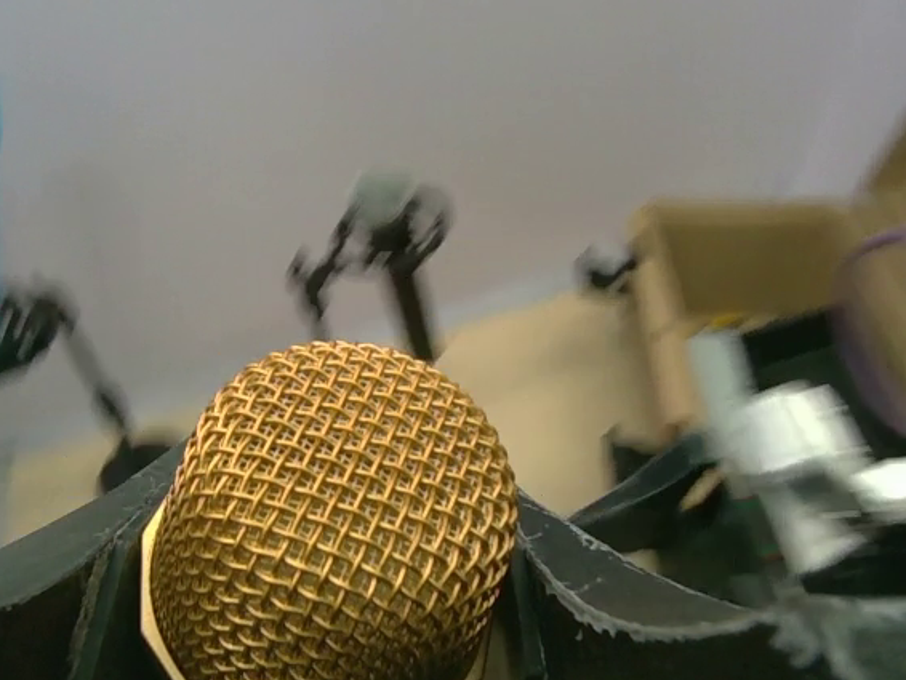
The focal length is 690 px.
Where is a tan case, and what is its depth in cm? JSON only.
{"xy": [741, 258], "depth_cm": 80.3}
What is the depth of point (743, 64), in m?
0.84
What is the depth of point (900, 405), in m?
0.63
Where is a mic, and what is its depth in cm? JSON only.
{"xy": [325, 541], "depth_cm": 8.1}
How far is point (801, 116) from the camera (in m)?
0.94
